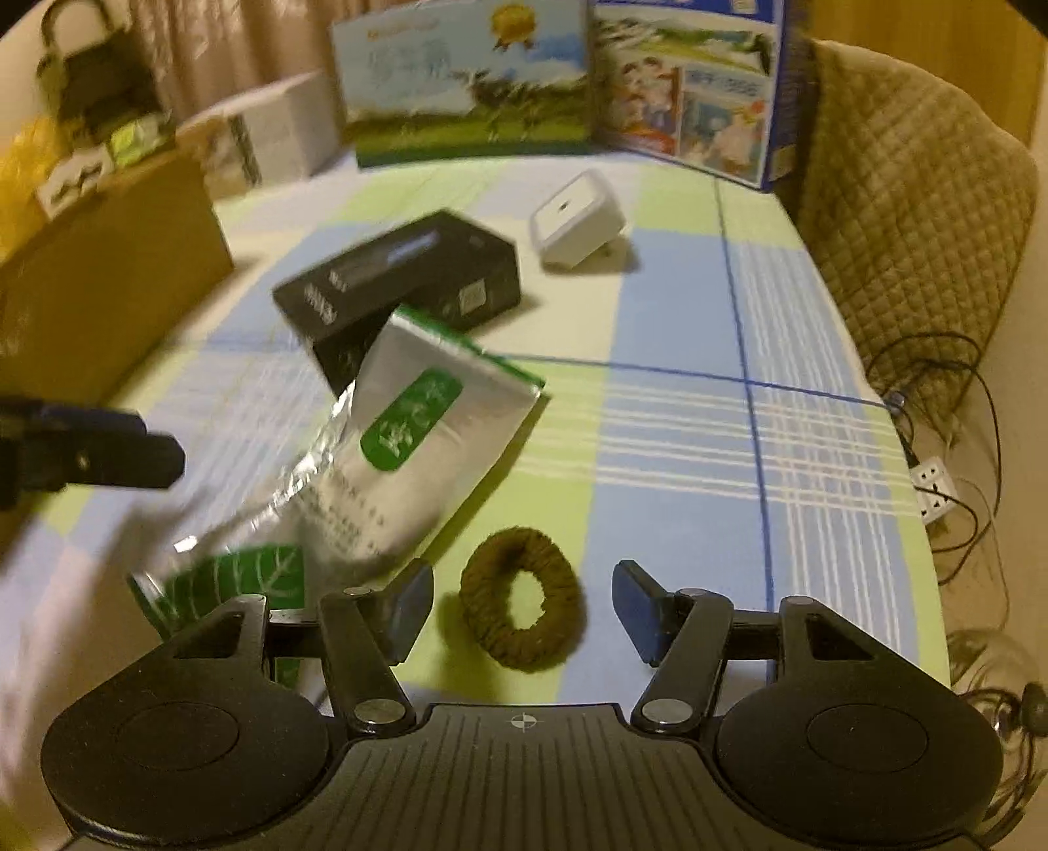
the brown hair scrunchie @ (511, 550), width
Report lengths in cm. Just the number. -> 4.3
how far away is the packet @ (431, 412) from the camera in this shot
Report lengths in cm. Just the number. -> 20.1
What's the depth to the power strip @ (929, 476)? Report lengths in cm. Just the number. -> 46.3
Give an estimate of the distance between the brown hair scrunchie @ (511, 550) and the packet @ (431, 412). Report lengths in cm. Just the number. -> 6.6
